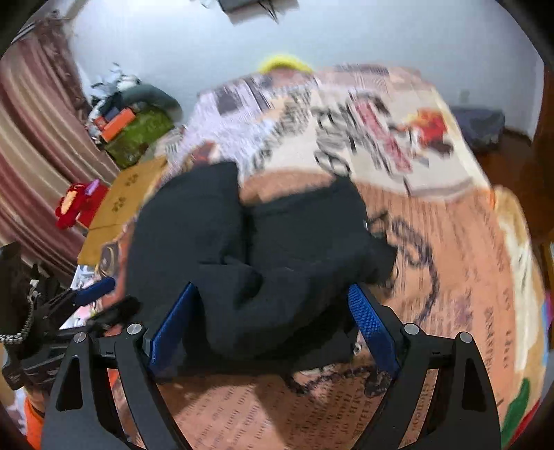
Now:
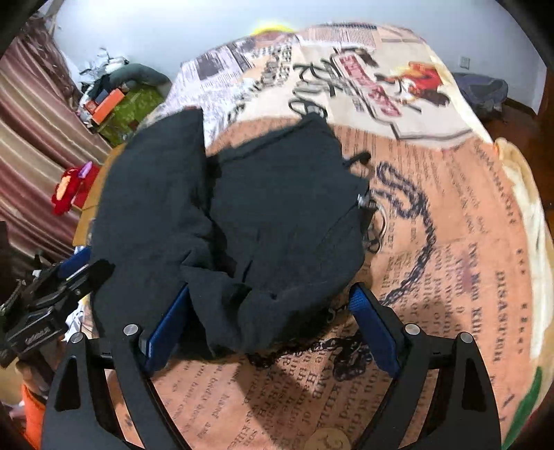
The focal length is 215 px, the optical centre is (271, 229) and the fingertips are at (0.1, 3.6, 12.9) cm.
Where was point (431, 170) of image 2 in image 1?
[437, 224]
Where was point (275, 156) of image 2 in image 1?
[308, 213]
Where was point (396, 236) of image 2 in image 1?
[407, 284]
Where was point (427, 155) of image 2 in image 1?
[433, 210]
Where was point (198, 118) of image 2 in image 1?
[235, 172]
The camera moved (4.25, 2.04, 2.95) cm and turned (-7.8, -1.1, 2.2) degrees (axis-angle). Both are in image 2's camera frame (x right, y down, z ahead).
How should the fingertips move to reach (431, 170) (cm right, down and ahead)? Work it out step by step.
In image 1: (437, 224)
Lens distortion: too large to triangulate
Estimated depth ≈ 17.8 cm
Right of the camera ≈ 17.5 cm
Down from the camera ≈ -6.4 cm
Offset = (right, down, depth) − fingertips = (17.5, -6.4, 17.8) − (0.1, 3.6, 12.9) = (17.4, -10.0, 4.9) cm
Is that point where the fingertips would close? no
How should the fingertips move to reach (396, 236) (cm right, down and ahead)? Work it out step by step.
In image 1: (407, 284)
Lens distortion: too large to triangulate
Estimated depth ≈ 16.1 cm
Right of the camera ≈ 10.7 cm
Down from the camera ≈ 0.7 cm
Offset = (right, down, depth) − fingertips = (10.7, 0.7, 16.1) − (0.1, 3.6, 12.9) = (10.6, -2.9, 3.2) cm
Is that point where the fingertips would close? no
